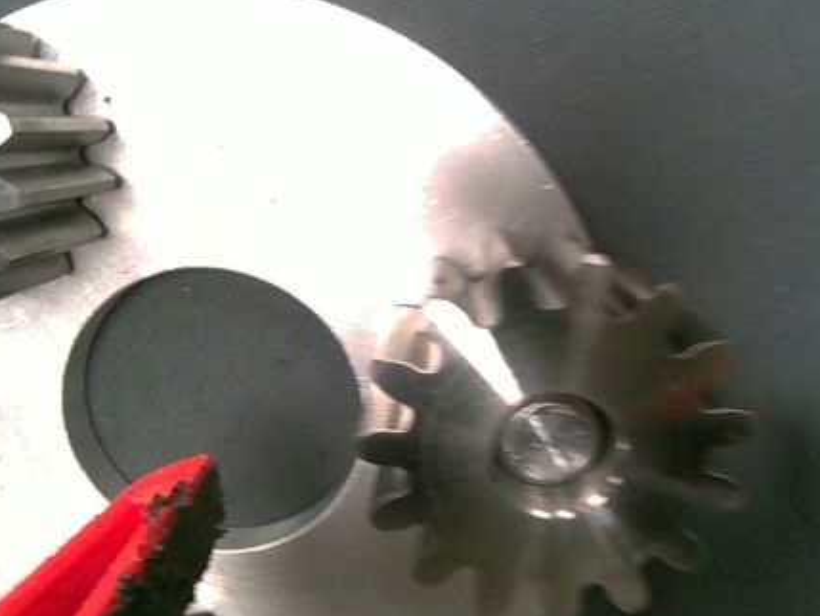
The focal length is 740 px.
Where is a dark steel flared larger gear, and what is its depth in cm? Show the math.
Pixel: (547, 460)
Edge pixels: (378, 486), (713, 407)
Span in pixels = √((713 - 378)² + (486 - 407)²) = 344 px
Actual span ≈ 4.5 cm
Depth = focal length · actual span / span in pixels = 740 · 4.5 / 344 = 9.7 cm
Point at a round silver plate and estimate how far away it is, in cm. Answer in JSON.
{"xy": [301, 150], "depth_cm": 11.5}
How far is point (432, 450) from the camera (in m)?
0.092
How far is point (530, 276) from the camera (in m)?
0.093
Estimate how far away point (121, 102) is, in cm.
11.3
